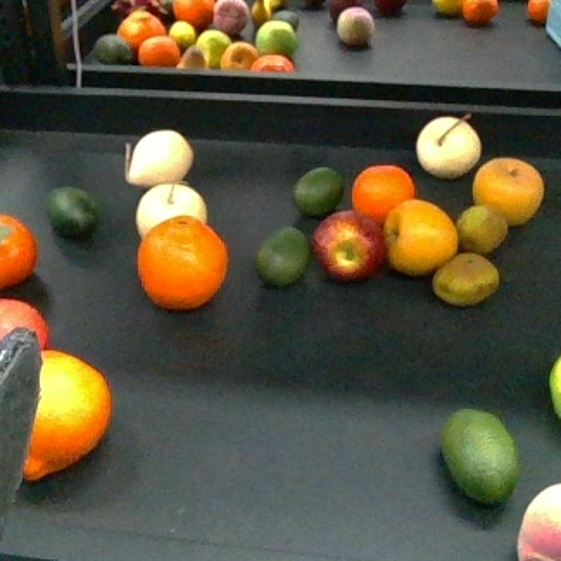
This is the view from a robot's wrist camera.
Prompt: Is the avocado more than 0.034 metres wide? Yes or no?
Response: Yes

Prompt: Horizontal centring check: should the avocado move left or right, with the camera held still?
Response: Left

